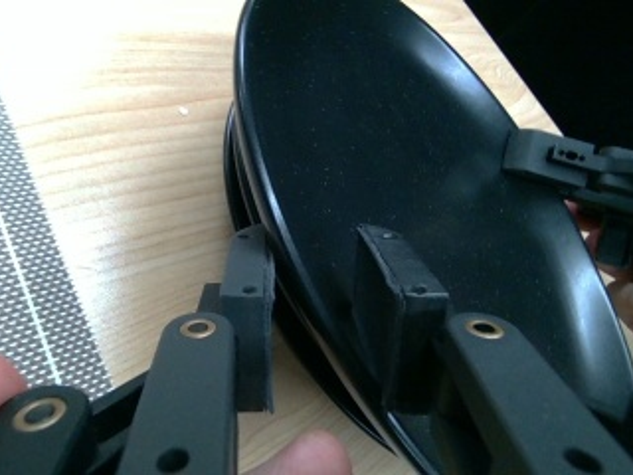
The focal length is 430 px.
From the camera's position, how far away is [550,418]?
0.179 ft

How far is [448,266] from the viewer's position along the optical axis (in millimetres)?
194

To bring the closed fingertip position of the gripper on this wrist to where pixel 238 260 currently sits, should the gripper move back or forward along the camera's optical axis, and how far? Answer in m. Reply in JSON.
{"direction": "back", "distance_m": 0.026}

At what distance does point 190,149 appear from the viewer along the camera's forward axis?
6.88 inches

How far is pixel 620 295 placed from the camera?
0.825ft

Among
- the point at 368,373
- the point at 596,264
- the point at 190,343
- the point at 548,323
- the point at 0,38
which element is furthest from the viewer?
the point at 596,264

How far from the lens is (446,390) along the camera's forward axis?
7.5 cm

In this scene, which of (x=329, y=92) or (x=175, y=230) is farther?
(x=329, y=92)

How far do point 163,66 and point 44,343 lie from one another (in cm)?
13.0

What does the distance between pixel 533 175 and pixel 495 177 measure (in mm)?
18

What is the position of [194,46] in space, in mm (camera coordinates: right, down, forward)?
(-60, -94, 206)

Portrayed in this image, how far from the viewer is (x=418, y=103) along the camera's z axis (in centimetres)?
22.4

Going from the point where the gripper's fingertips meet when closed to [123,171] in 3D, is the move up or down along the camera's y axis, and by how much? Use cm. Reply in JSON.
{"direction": "up", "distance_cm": 3.2}

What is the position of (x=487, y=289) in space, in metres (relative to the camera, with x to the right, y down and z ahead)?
(0.076, 0.024, 0.201)

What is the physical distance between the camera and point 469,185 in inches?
8.90

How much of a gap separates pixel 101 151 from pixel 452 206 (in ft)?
0.516

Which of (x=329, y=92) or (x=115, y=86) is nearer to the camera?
(x=115, y=86)

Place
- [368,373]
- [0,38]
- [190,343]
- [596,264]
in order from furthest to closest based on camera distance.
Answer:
[596,264] > [0,38] > [368,373] > [190,343]

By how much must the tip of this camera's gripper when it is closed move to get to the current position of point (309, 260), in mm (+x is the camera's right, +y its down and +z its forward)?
(-1, -1, 12)

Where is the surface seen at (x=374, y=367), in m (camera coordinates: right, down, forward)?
(0.012, 0.027, 0.091)

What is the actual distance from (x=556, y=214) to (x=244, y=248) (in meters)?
0.205

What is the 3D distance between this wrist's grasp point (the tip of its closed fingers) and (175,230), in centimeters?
6.5

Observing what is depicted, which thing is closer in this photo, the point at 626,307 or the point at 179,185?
the point at 179,185

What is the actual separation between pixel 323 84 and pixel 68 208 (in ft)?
0.376

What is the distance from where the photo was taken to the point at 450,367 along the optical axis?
2.76 inches

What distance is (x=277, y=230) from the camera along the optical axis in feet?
0.312
